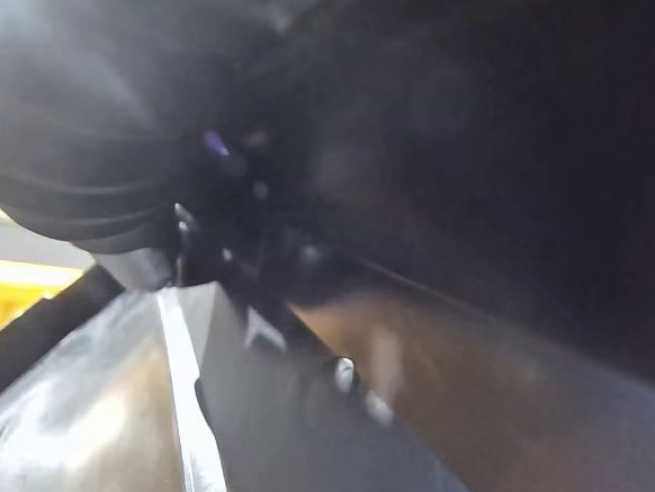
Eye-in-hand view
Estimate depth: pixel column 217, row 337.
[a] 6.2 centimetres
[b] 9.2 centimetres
[b] 9.2 centimetres
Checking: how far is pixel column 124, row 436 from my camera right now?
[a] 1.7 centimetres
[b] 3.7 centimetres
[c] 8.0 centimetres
[c] 8.0 centimetres
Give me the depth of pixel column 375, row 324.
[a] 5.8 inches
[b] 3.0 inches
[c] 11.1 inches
[b] 3.0 inches
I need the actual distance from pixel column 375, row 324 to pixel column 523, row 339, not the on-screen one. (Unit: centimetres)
2.8 centimetres.
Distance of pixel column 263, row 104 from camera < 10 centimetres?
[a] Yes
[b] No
[a] Yes
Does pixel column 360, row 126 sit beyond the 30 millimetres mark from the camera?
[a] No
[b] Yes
[b] Yes
